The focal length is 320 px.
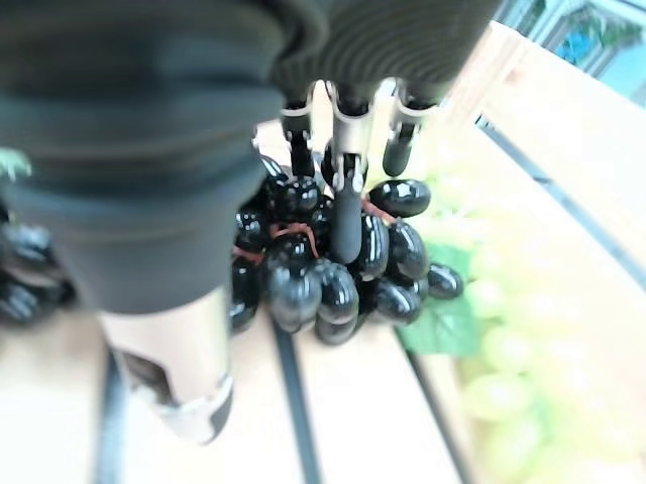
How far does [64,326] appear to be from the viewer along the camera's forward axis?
136 millimetres

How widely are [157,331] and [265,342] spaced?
0.088 meters

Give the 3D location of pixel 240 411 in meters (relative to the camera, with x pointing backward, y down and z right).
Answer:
(-0.128, 0.062, -0.027)

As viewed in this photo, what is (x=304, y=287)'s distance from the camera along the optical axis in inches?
4.60

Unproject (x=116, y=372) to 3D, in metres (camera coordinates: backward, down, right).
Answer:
(-0.129, 0.046, -0.077)

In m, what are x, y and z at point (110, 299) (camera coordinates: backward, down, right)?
(-0.063, 0.008, -0.039)

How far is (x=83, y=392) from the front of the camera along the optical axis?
0.395 feet

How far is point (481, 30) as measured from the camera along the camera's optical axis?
0.257ft

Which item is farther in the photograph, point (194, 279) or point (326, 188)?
point (326, 188)

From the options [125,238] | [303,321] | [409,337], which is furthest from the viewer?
[409,337]

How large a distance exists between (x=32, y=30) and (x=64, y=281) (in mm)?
120

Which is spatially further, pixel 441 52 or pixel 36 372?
pixel 36 372

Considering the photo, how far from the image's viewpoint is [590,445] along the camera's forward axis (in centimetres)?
12.7

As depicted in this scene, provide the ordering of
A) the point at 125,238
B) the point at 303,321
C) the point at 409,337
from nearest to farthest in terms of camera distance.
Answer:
the point at 125,238, the point at 303,321, the point at 409,337

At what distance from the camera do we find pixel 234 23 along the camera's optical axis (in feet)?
0.156

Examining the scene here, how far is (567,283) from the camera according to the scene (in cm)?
19.3

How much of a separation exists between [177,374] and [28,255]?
0.273ft

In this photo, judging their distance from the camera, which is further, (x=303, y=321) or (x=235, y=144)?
(x=303, y=321)

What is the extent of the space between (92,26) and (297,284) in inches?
3.53

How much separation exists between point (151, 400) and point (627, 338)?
0.756 feet

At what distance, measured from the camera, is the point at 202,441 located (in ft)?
0.301

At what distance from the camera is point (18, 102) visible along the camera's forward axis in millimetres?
45

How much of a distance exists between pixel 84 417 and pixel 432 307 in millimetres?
159
